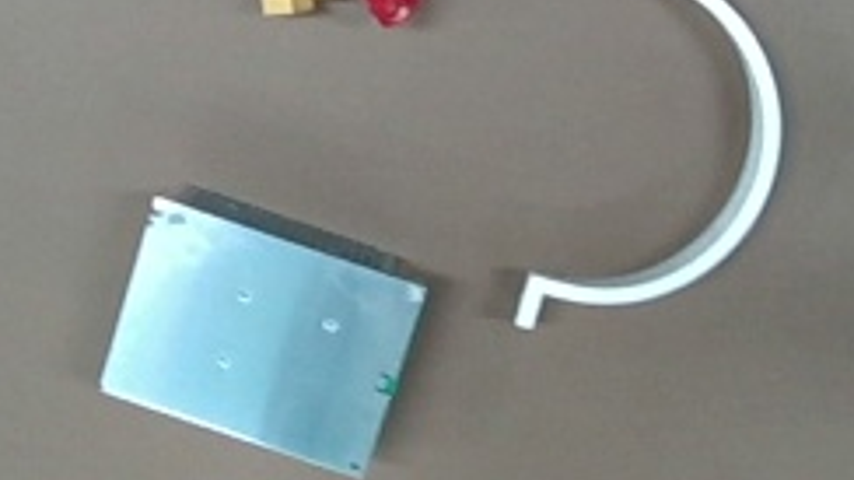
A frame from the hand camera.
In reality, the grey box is 0.132 meters wide.
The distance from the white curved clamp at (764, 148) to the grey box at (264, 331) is 0.241 meters.
